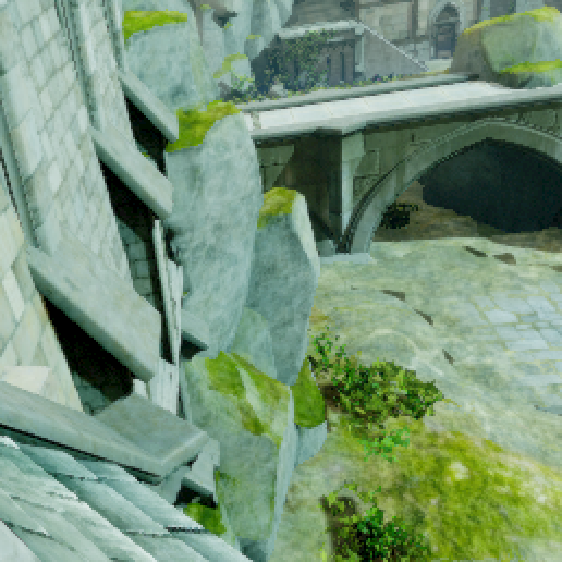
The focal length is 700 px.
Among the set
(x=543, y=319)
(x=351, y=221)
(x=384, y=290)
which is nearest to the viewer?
(x=543, y=319)

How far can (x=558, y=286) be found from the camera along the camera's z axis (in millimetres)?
24130

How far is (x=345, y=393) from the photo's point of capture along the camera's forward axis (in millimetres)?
17535

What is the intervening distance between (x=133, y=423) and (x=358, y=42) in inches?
2024

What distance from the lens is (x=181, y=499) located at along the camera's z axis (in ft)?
27.0

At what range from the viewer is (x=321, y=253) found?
26351 mm

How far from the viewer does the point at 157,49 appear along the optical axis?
39.7 ft

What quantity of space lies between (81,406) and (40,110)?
2659 mm

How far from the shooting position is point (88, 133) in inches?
309

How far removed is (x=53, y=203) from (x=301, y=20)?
174ft

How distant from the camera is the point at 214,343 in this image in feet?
44.4

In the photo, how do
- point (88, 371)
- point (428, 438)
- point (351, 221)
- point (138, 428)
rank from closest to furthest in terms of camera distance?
1. point (138, 428)
2. point (88, 371)
3. point (428, 438)
4. point (351, 221)

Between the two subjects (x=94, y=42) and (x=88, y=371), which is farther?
(x=94, y=42)

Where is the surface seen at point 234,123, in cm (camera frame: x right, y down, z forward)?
(-92, -273, 1261)

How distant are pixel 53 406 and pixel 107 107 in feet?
21.5

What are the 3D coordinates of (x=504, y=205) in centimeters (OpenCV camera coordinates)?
(751, -252, 2752)

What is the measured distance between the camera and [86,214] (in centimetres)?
705

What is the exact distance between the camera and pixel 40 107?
19.8ft

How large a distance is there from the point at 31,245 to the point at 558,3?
6241 centimetres

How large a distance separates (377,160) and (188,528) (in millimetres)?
22851

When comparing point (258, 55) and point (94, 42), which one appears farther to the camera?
point (258, 55)

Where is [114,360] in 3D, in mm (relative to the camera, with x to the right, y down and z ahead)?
(-1372, 651, 5528)
